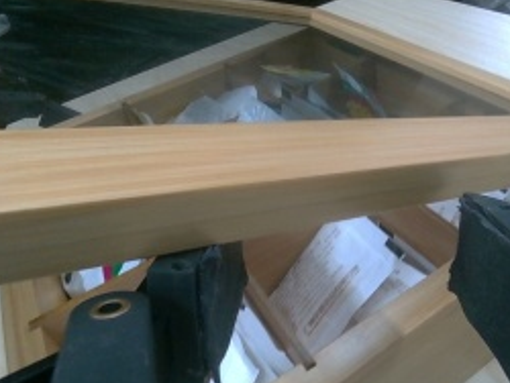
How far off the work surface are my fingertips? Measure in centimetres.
approx. 11.7 cm

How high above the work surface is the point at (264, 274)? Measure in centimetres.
approx. 3.9 cm

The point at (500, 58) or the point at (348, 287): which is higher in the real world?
the point at (348, 287)

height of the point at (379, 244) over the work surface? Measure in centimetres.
approx. 6.1 cm

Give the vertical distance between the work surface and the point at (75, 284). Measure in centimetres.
approx. 5.0 cm

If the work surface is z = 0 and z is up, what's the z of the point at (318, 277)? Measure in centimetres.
approx. 4.3 cm

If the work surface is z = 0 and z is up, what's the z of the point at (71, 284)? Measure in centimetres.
approx. 4.9 cm

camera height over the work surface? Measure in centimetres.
approx. 19.5 cm

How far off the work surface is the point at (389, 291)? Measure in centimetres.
approx. 5.2 cm

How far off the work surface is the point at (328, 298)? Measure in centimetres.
approx. 4.5 cm

